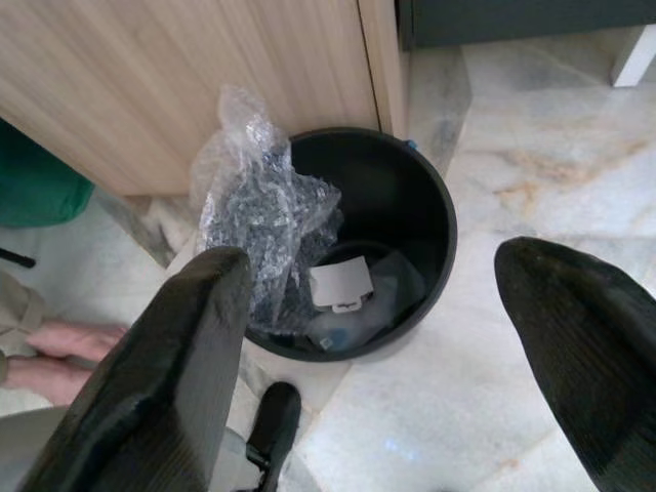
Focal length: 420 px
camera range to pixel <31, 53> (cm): 50.5
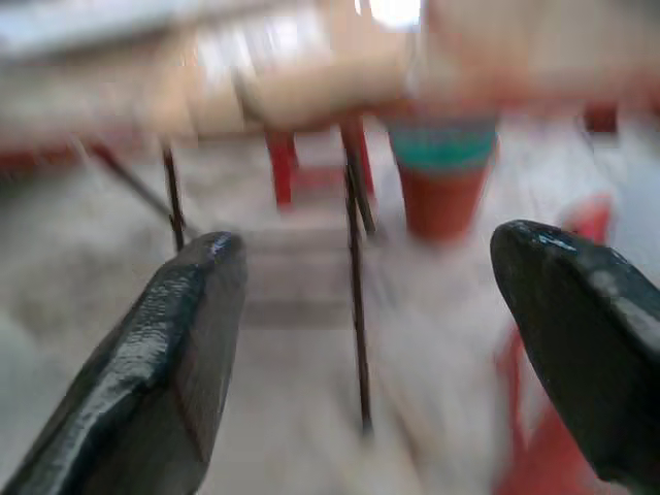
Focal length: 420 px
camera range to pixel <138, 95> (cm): 29.4
